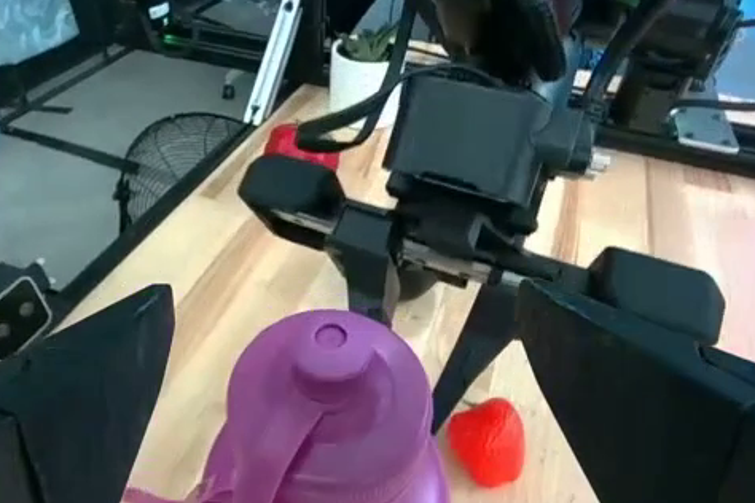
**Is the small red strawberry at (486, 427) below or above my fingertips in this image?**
Below.

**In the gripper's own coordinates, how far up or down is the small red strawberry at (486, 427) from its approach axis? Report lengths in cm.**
Down: 13.6 centimeters.

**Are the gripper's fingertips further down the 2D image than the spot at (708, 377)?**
No.

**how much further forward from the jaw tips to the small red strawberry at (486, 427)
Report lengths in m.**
0.114 meters.

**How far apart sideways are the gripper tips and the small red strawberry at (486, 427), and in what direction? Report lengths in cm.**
Right: 8.1 centimeters.

